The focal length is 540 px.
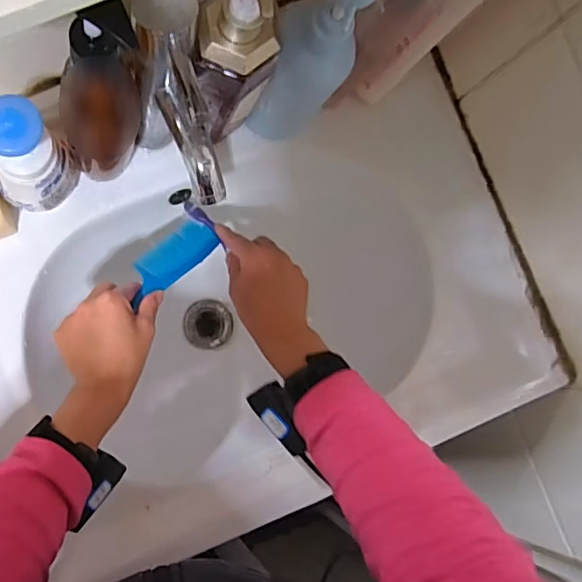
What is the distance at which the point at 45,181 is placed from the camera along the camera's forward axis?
18.07 inches

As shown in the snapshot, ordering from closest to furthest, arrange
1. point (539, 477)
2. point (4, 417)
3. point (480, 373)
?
1. point (4, 417)
2. point (480, 373)
3. point (539, 477)

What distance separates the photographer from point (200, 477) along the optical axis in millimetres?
544

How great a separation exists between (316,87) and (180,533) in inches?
17.45

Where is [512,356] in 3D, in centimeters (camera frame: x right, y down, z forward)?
(22.1, 7.5, 64.4)

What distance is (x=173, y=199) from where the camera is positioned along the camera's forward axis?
0.598m

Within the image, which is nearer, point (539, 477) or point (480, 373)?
point (480, 373)

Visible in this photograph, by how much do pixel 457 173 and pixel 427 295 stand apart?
0.130 metres

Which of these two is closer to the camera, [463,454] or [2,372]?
[2,372]

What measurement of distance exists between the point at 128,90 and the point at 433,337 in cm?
40.2

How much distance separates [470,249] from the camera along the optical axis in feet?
2.117

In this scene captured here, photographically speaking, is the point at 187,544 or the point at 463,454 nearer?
the point at 187,544

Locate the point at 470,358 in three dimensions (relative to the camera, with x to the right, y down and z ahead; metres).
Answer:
(0.179, 0.078, 0.633)

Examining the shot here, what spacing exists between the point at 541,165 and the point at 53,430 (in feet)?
1.673

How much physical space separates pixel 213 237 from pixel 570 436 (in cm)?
47.0

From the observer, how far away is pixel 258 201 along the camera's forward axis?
669mm

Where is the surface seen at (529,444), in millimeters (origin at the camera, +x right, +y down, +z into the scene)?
(287, 201, 761)

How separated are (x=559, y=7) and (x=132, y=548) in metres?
0.604

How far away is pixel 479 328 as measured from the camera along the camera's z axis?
0.643 meters

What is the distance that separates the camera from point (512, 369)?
0.642 m

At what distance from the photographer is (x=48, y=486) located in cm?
34.9

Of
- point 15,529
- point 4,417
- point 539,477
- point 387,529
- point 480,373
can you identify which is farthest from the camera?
point 539,477

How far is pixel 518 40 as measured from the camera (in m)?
0.580
